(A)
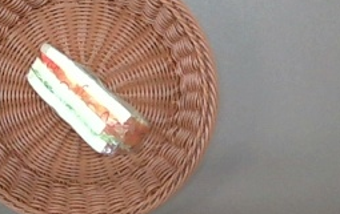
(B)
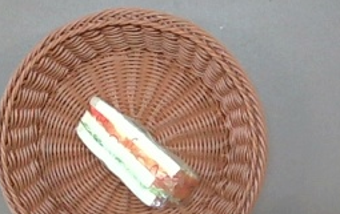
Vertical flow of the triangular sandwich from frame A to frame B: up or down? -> down
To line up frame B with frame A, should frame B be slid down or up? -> up
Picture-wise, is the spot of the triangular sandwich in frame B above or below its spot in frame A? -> below
